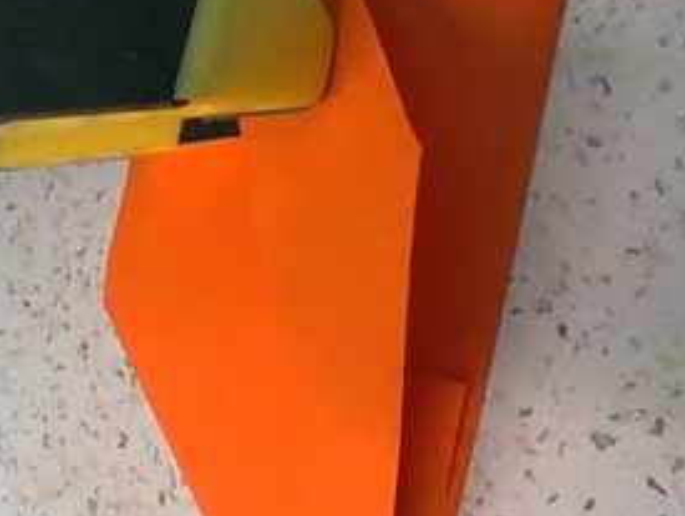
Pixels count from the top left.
The distance from the camera to pixel x=389, y=415 is 16.8 centimetres.
From the camera's viewpoint, the farther of pixel x=11, y=158 and pixel x=631, y=469 is pixel x=11, y=158.
From where the picture was taken, pixel x=160, y=317 is about 22.3 centimetres away.
The camera is separated from pixel x=399, y=415 by 16.6 centimetres.
The 3D distance between pixel x=579, y=243 and pixel x=160, y=317 comes to 9.6 centimetres.
Measured from the camera, pixel x=628, y=385 is 17.5 centimetres away.
